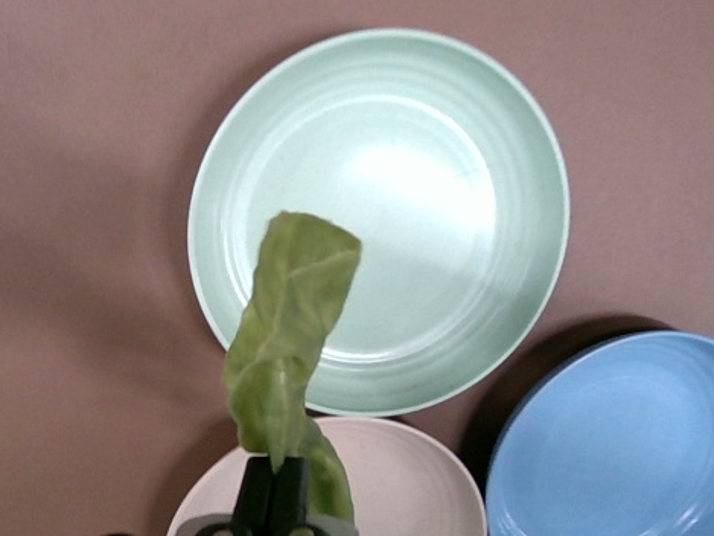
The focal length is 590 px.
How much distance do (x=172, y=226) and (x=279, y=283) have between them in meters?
0.177

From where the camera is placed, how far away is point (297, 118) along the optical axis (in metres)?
0.289

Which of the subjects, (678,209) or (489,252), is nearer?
(489,252)

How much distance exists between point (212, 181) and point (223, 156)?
13 mm

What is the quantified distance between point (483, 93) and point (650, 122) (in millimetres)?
115

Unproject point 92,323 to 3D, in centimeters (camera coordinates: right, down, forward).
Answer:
(-14.0, 2.9, 30.0)

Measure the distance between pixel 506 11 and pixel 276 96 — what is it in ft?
0.429

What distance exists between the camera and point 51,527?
1.058 ft

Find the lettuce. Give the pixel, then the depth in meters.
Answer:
(286, 334), 0.140 meters

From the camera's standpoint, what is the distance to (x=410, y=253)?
1.077ft

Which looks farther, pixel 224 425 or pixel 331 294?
pixel 224 425

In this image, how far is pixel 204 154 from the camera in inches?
11.56

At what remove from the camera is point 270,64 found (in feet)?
0.954

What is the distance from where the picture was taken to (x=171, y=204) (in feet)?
0.969

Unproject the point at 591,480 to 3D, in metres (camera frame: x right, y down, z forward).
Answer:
(0.155, 0.141, 0.397)

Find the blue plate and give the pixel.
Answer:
(629, 469)

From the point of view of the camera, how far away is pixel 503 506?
38.2 cm

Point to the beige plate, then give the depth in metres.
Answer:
(431, 483), 0.367 metres

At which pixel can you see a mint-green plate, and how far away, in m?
[387,206], 0.318 m

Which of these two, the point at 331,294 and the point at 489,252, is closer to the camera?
the point at 331,294

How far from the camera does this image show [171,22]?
27.5 cm
